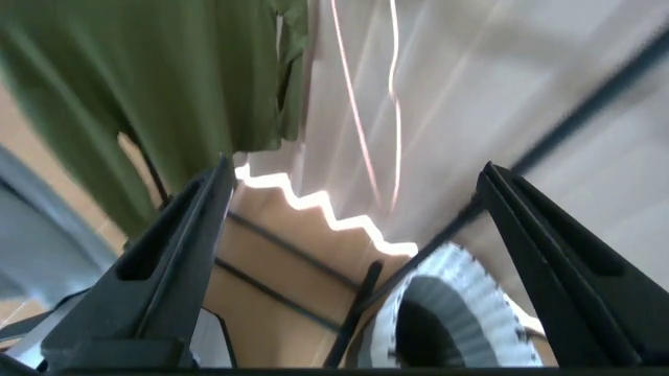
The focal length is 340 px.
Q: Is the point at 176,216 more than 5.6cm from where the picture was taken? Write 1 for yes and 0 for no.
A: 1
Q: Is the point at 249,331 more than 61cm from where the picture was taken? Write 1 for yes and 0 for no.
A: 1
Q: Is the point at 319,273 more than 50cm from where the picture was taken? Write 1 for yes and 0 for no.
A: 1
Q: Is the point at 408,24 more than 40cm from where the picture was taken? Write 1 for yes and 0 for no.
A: 1
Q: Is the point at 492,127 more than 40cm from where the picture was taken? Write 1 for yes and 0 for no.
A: 1
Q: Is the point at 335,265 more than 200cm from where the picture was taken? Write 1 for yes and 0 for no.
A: 0
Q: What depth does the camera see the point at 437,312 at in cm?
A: Somewhere near 94.1cm.
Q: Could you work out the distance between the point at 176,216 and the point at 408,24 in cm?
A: About 58.3cm.
